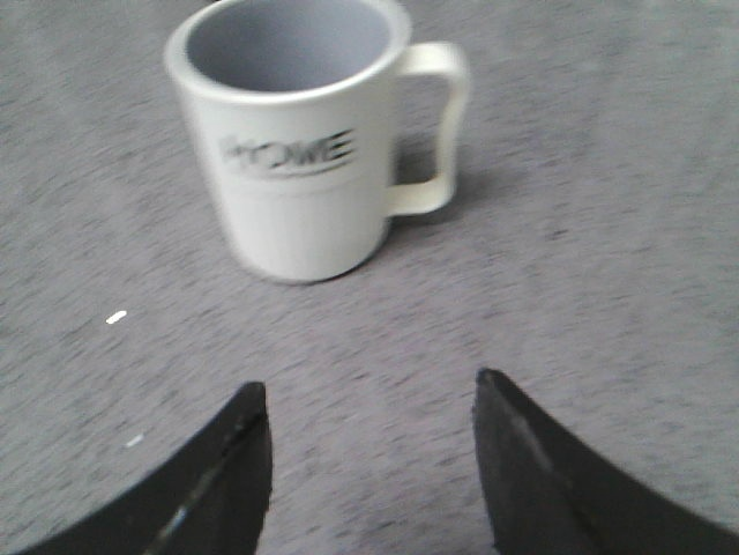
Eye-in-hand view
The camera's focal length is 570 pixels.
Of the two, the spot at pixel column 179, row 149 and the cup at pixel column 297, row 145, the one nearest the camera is the cup at pixel column 297, row 145.
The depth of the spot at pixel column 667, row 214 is 27 cm.
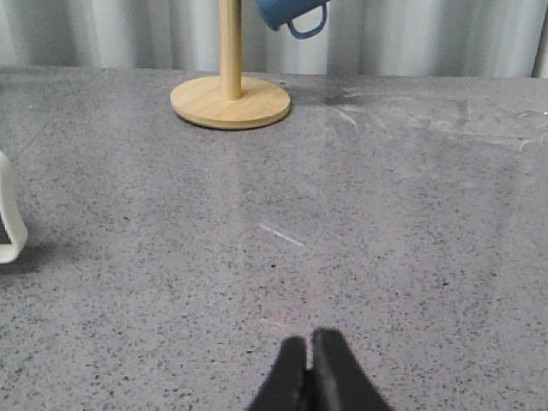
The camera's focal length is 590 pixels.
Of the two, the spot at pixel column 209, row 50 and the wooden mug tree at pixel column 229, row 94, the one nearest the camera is the wooden mug tree at pixel column 229, row 94.
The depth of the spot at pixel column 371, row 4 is 73 cm.
